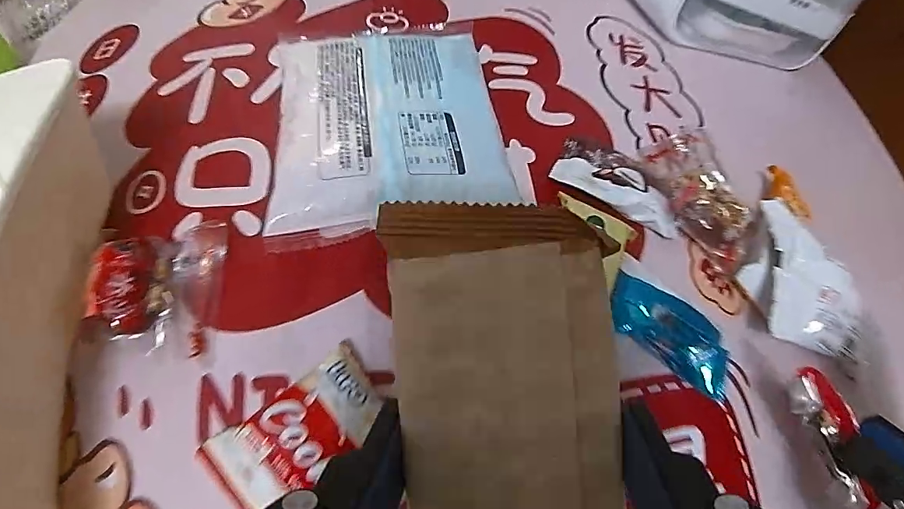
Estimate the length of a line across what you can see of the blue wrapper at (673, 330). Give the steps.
Real span ≈ 3.2 cm
Edges: (655, 356), (692, 306)
Apparent span = √((692 − 655)² + (356 − 306)²) = 62 px
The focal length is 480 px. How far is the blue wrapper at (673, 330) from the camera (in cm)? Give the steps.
Depth = focal length × real span ÷ apparent span = 480 × 3.2 ÷ 62 = 24.8 cm
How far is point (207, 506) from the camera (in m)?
0.157
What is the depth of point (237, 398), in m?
0.181
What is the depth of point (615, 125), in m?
0.317
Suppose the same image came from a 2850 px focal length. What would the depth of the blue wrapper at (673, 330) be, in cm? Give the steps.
Depth = focal length × real span ÷ apparent span = 2850 × 3.2 ÷ 62 = 147.1 cm
